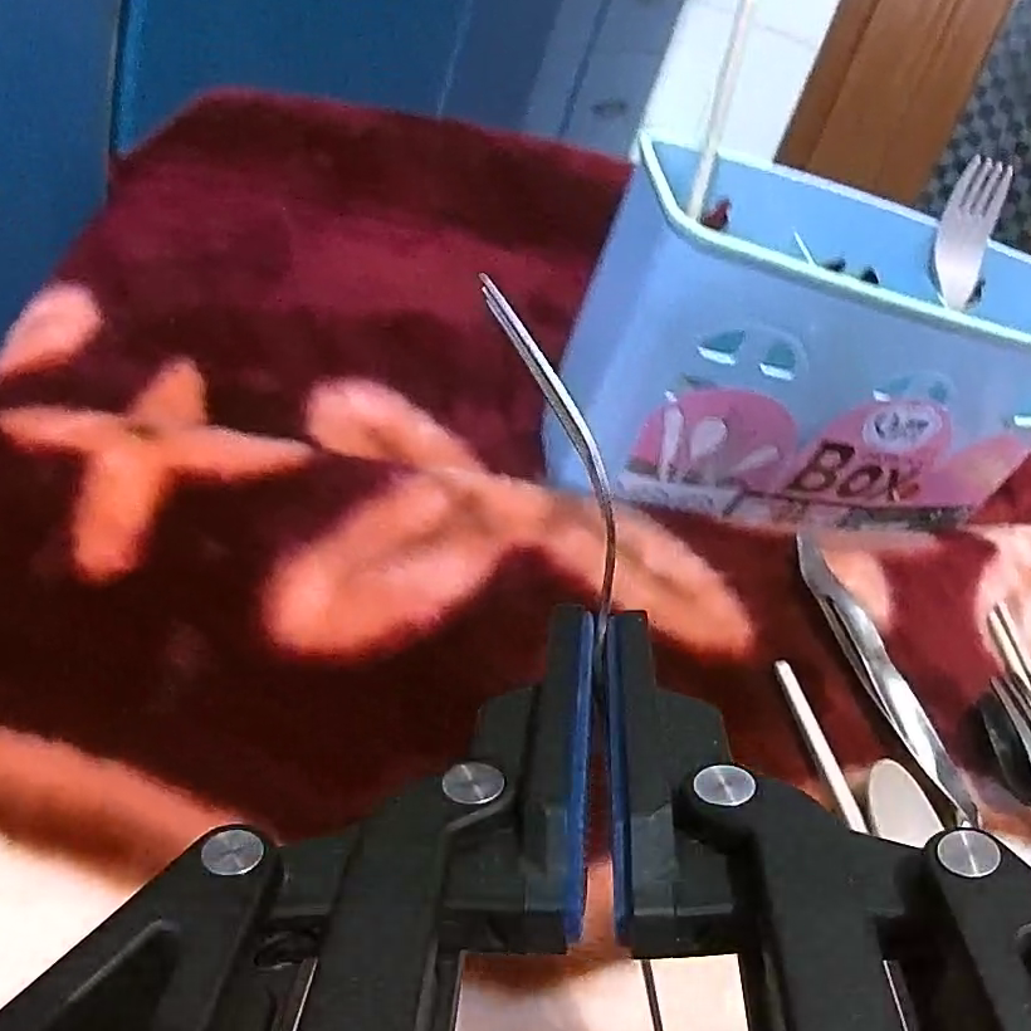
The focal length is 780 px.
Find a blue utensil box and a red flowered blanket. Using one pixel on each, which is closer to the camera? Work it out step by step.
Blue utensil box: pixel (825, 372), depth ≈ 22.5 cm
Red flowered blanket: pixel (272, 272), depth ≈ 29.3 cm
Compare the depths: 22.5 < 29.3
Closer: blue utensil box
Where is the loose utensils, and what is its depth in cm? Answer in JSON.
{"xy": [913, 724], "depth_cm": 20.9}
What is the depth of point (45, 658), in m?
0.144
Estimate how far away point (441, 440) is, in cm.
27.4
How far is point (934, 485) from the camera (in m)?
0.280
